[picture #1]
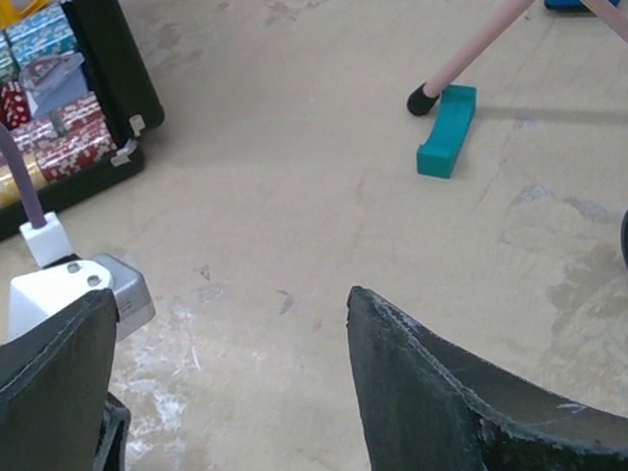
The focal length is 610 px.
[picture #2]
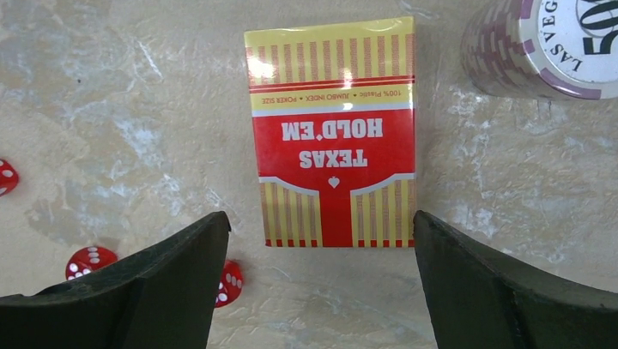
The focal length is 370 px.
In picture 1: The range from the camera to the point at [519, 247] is four hundred thirty-three millimetres.
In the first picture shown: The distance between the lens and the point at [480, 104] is five hundred fourteen millimetres.
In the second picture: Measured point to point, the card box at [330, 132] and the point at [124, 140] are one hundred eleven millimetres apart.
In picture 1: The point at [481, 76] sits five hundred thirty-two millimetres from the camera.
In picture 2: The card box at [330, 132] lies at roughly one hundred forty-eight millimetres from the camera.
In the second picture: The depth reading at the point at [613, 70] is eighty-six millimetres.
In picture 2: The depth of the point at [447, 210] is one hundred sixty-eight millimetres.
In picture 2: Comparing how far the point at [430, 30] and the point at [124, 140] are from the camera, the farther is the point at [124, 140].
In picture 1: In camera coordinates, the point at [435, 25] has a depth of five hundred eighty-two millimetres.
